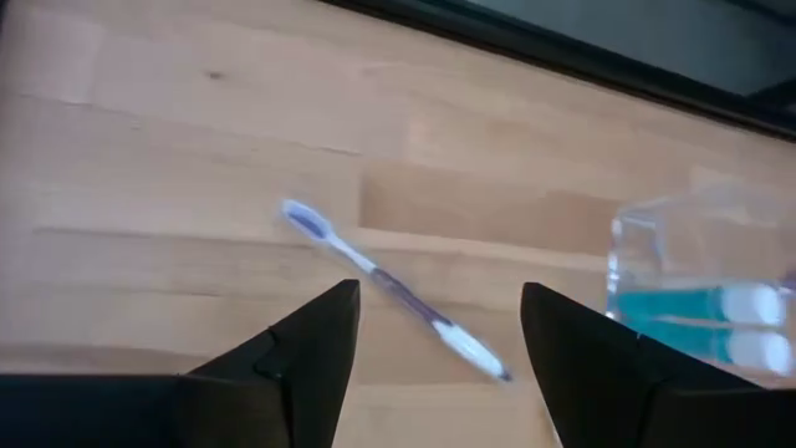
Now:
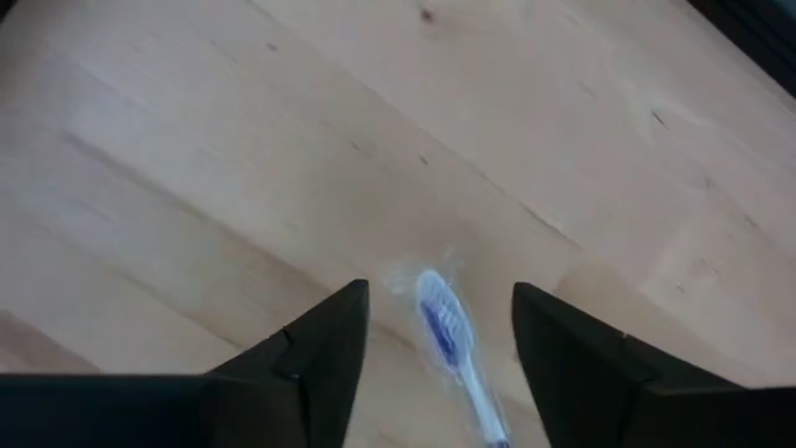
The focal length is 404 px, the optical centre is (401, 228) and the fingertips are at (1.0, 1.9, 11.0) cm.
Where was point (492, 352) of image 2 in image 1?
[344, 225]
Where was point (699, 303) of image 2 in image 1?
[440, 153]
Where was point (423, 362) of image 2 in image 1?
[306, 243]
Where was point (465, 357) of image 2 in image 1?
[330, 234]
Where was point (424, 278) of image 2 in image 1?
[286, 204]
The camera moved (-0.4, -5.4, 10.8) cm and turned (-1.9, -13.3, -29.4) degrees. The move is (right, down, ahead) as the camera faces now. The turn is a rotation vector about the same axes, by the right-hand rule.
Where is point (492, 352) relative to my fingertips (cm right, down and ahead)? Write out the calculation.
Match in image 1: (344, 225)
Lens distortion: small
Corrected for the turn = (344, 225) rotated by (1.9, 13.3, 29.4) degrees = (446, 208)
Shift in y = 208 - 352 = -144 px
Pixels from centre = 208 - 228 = -20 px
Depth = (focal length * move down - pixels from centre * move ahead) / shift = (404 * (-5.4) - (-20) * 10.8) / (-144) = (-2181.6 - (-216)) / (-144) = -1965.6 / (-144) = 13.6 cm
Right of the camera = (x - centre x) * depth / focal length = (492 - 401) * 13.6 / 404 = 3.1 cm
Down from the camera = (y - centre y) * depth / focal length = (352 - 228) * 13.6 / 404 = 4.2 cm
From the fingertips = (right, down, depth) - fingertips = (3.1, 4.2, 13.6) - (1.0, 1.9, 11.0) = (2.1, 2.3, 2.6) cm
Would closing now pinch that exact spot? no
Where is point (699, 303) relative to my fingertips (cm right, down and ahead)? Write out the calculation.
Match in image 1: (440, 153)
Lens distortion: small
Corrected for the turn = (440, 153) rotated by (1.9, 13.3, 29.4) degrees = (573, 190)
Shift in x = 573 - 699 = -126 px
Pixels from centre = 573 - 401 = 172 px
Depth = (focal length * move right - pixels from centre * move ahead) / shift = (404 * (-0.4) - 172 * 10.8) / (-126) = (-161.6 - 1857.6) / (-126) = -2019.2 / (-126) = 16.0 cm
Right of the camera ≈ 12.0 cm
Down from the camera ≈ 3.0 cm
From the fingertips = (right, down, depth) - fingertips = (12.0, 3.0, 16.0) - (1.0, 1.9, 11.0) = (11.0, 1.1, 5.0) cm
Would closing now pinch that exact spot? no
